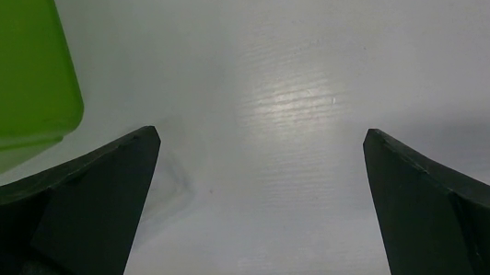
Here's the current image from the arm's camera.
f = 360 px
Question for the scene: gripper goes 33 centimeters ahead in its facing direction — is the bin at 17,56 still beyond it? (yes/no)

No

is the gripper right of the bin at 17,56
(yes/no)

Yes

